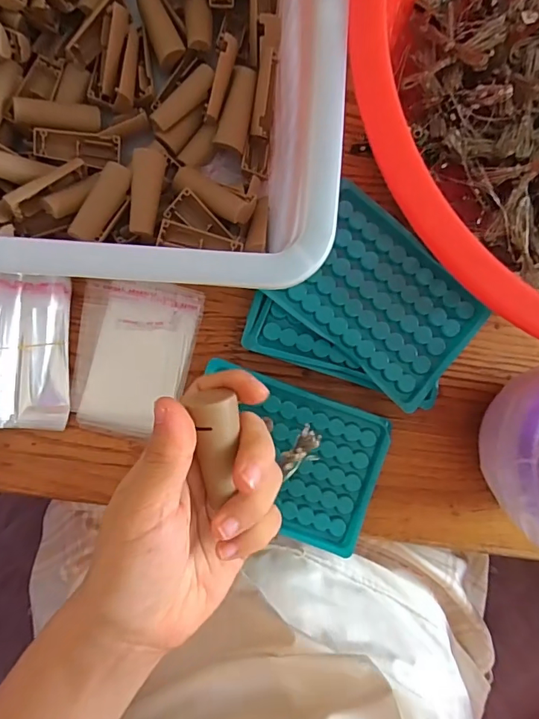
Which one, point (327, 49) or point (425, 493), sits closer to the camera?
point (327, 49)

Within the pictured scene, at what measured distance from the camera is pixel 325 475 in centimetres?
31.7

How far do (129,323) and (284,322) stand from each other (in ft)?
0.340

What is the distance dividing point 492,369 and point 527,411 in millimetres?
80

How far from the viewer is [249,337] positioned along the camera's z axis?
0.312 metres

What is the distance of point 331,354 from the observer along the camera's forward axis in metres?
0.311

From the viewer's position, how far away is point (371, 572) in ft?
1.170

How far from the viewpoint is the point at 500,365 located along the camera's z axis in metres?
0.334

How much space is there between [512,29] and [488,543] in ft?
1.090

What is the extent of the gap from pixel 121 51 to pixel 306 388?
0.243 meters

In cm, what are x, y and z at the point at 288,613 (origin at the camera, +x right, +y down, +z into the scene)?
(1.2, 16.4, 30.5)

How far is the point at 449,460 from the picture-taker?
1.103 ft

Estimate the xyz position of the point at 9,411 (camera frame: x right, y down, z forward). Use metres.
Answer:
(-0.168, 0.034, 0.306)

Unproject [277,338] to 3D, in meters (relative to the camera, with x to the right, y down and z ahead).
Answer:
(0.005, -0.014, 0.312)

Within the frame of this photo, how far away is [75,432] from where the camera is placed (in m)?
0.317

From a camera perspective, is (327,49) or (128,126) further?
(128,126)

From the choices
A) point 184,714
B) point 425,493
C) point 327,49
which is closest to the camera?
point 327,49

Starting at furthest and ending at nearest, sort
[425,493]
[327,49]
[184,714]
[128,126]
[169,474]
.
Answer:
[425,493] → [128,126] → [184,714] → [327,49] → [169,474]

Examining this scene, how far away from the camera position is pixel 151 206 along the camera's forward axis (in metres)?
0.283

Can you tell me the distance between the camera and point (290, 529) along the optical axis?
12.29 inches

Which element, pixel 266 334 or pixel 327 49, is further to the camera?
pixel 266 334

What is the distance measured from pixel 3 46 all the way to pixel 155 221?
0.131 metres

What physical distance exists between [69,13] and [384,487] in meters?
0.373
